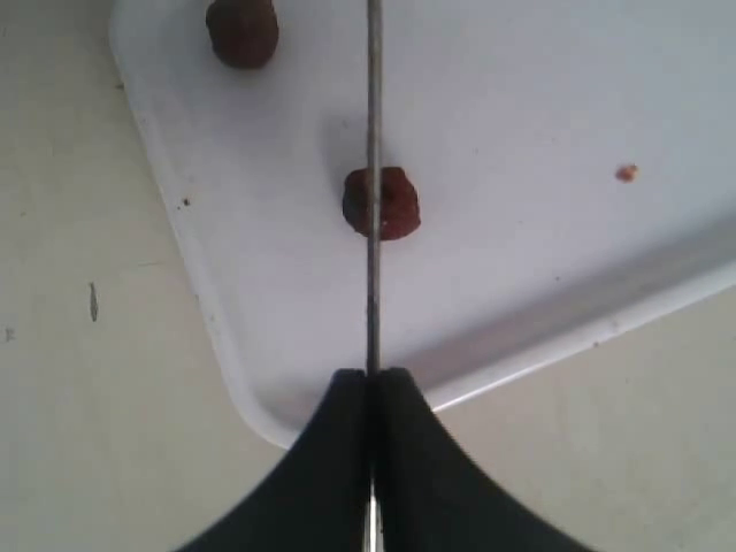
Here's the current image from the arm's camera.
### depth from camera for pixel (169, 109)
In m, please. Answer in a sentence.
The distance from the camera to pixel (169, 109) is 0.214 m.

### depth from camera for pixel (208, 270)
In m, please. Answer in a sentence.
The distance from the camera to pixel (208, 270) is 0.198 m.

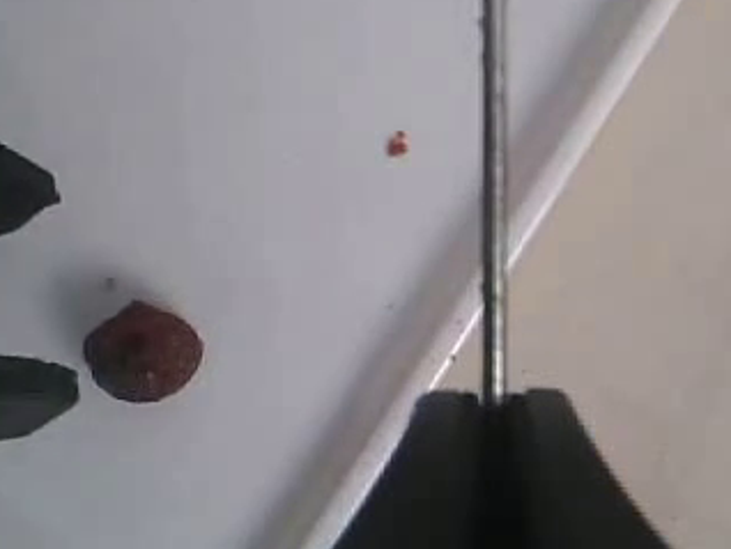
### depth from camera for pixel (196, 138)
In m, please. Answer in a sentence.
The distance from the camera to pixel (196, 138) is 0.307 m.

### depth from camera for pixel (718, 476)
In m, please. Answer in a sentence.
The distance from the camera to pixel (718, 476) is 0.254 m.

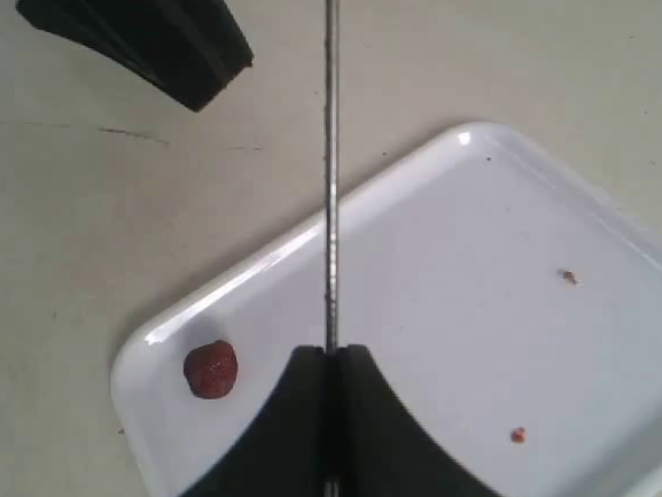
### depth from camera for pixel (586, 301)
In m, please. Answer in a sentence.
The distance from the camera to pixel (586, 301) is 0.264 m.

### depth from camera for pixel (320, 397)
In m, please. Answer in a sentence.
The distance from the camera to pixel (320, 397) is 0.095 m.

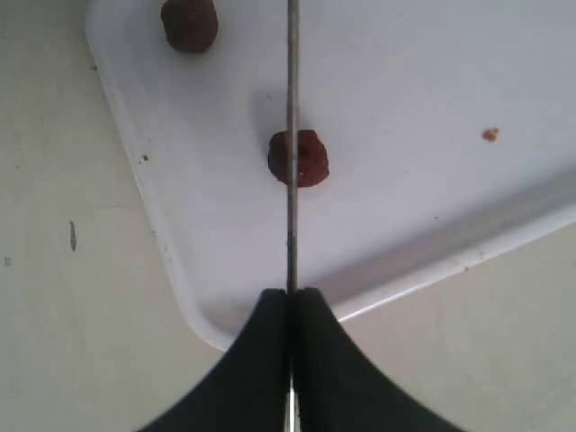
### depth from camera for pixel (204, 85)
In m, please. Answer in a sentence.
The distance from the camera to pixel (204, 85) is 0.209 m.

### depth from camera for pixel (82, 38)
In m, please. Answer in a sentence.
The distance from the camera to pixel (82, 38) is 0.223 m.

